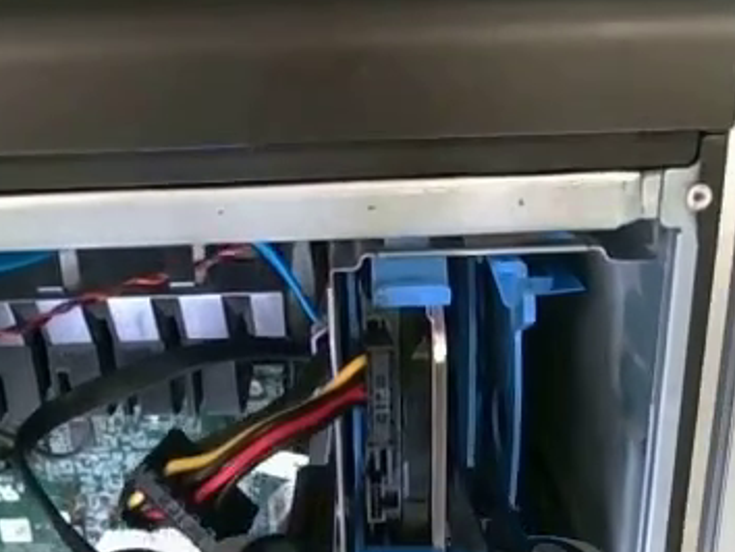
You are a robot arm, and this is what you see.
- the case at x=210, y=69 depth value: 144 mm.
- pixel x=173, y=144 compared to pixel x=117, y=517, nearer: Pixel x=173, y=144.
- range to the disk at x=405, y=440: 192 mm.
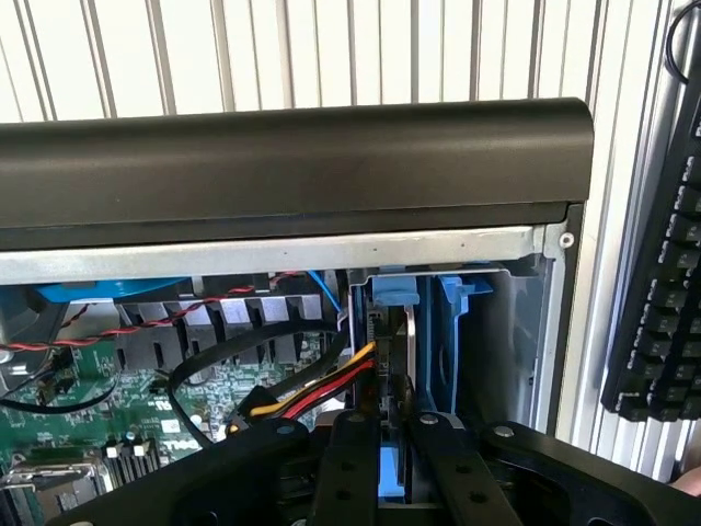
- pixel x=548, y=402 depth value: 158 mm.
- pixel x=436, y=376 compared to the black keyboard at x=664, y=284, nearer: Pixel x=436, y=376.
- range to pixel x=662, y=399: 328 mm.
